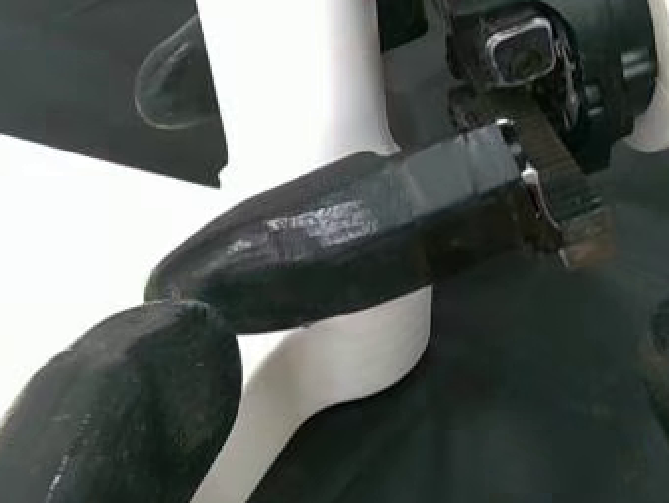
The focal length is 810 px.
Query: Which lies at a shorter distance from the camera: the spot at pixel [92, 454] or the spot at pixel [450, 476]?
A: the spot at pixel [92, 454] B: the spot at pixel [450, 476]
Result: A
Query: Which is the far one, the spot at pixel [303, 131] or the spot at pixel [101, 401]?
A: the spot at pixel [101, 401] B: the spot at pixel [303, 131]
Result: B
Query: Check which of the spot at pixel [216, 30] and the spot at pixel [52, 373] is farther from the camera.
A: the spot at pixel [52, 373] B: the spot at pixel [216, 30]
Result: B
Query: I need to know if the spot at pixel [521, 232] is closer than 10cm to the camera.
A: No B: Yes
Result: A
Query: Next, the distance between the spot at pixel [92, 454] and the spot at pixel [52, 373]. (Unit: centimeters)
Result: 1.3cm
